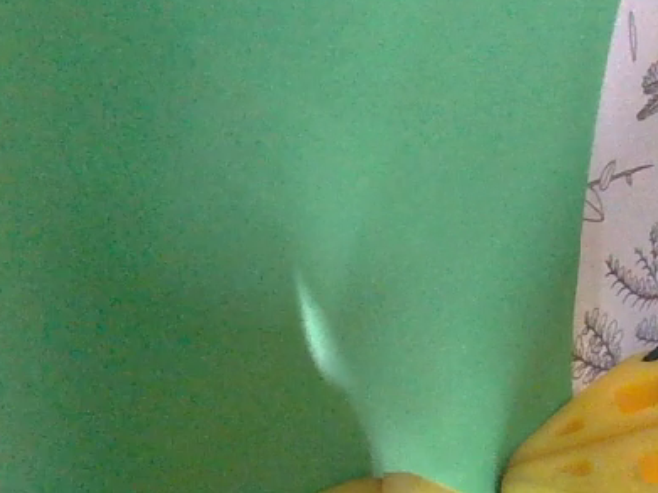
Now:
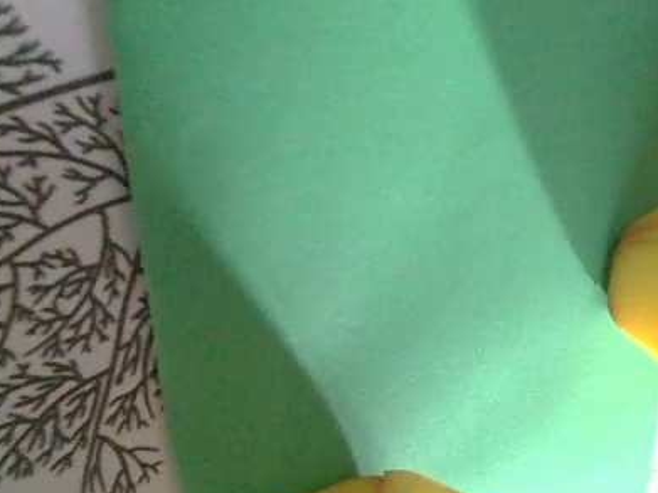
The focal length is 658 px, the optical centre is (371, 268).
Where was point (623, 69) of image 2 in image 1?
[492, 323]
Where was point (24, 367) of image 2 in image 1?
out of view
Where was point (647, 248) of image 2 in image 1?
[529, 486]
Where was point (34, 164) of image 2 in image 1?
out of view
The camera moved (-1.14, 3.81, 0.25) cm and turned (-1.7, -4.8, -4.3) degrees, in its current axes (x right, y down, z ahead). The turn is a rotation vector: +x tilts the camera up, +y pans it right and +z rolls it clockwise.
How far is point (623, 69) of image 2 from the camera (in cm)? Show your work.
In image 1: (492, 323)
Lens distortion: small
Corrected for the turn = (492, 323) rotated by (1.7, 4.8, 4.3) degrees = (546, 315)
Shift in y = 315 - 69 = 246 px
Pixels from centre = 315 - 268 = 47 px
Depth = (focal length * move down - pixels from centre * move ahead) / shift = (658 * 3.81 - 47 * 0.25) / 246 = (2506.98 - 11.75) / 246 = 2495.23 / 246 = 10.1 cm
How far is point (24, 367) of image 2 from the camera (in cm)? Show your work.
In image 1: out of view, so can't triangulate
Estimated depth ≈ 6.2 cm
